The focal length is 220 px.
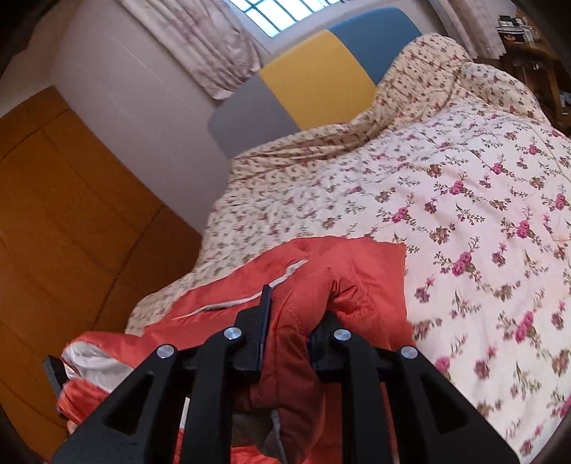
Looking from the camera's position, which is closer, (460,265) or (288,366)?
(288,366)

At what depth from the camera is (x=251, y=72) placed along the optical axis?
2.754 ft

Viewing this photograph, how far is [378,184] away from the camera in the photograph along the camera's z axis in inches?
13.84

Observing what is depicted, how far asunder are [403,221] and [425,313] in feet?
0.462

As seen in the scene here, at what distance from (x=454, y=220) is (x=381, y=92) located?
27.86 inches

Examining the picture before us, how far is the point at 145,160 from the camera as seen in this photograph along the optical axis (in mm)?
1401

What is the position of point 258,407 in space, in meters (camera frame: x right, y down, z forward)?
(-0.009, 0.059, 0.062)

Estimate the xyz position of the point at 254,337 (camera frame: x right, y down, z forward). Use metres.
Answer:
(-0.011, 0.037, 0.079)

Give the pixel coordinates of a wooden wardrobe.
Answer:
(64,221)

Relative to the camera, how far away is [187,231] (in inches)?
70.71

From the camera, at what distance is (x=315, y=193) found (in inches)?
21.78

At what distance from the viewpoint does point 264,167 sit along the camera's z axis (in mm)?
954

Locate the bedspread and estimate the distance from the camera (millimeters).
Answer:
[464, 200], 220 millimeters

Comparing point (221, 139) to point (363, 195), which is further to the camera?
point (221, 139)

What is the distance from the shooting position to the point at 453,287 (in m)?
0.175

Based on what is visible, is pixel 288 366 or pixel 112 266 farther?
pixel 112 266

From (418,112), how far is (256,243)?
78.3cm

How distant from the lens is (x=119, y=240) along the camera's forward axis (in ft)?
4.055

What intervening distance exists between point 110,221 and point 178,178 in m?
0.619
